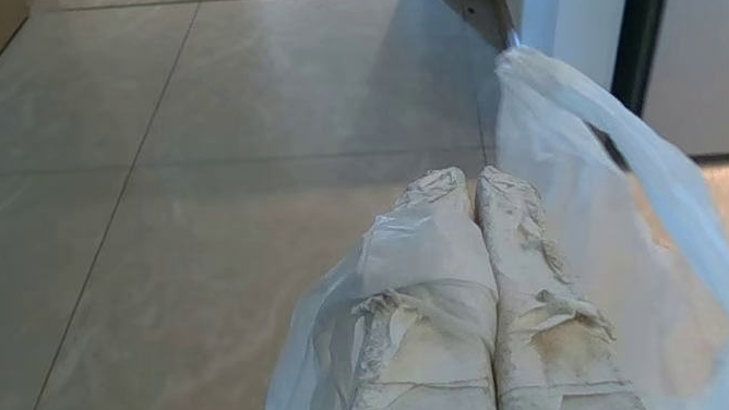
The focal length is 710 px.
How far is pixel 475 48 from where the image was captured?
1465mm

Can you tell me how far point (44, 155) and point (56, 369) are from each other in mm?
506

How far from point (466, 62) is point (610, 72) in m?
0.400

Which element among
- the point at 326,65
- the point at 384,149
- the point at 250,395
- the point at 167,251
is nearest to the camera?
the point at 250,395

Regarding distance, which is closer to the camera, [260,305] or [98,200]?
[260,305]

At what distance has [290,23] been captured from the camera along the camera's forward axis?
160.8cm

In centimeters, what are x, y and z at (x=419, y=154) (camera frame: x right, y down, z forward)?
(9.5, -8.6, 122.2)

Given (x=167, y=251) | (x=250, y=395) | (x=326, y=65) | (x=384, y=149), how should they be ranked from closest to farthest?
(x=250, y=395), (x=167, y=251), (x=384, y=149), (x=326, y=65)

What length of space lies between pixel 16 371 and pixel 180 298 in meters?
0.227

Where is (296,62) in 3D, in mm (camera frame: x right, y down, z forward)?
(-139, -292, 1483)

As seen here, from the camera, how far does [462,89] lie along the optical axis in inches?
53.44

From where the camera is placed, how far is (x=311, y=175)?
1.207m

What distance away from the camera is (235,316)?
98.9 cm

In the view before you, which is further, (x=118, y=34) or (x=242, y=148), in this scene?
(x=118, y=34)

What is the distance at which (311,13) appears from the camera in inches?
64.41

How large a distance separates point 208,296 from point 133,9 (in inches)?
38.25

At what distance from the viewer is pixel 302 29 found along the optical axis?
1.586 meters

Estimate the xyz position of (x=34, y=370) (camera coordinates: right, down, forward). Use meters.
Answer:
(-0.435, 0.219, 0.954)

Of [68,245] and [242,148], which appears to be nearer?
[68,245]

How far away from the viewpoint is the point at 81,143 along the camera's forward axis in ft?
4.374

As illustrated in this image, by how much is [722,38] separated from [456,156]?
44.5 cm

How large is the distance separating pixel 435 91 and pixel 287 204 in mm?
399

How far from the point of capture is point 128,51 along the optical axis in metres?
1.573
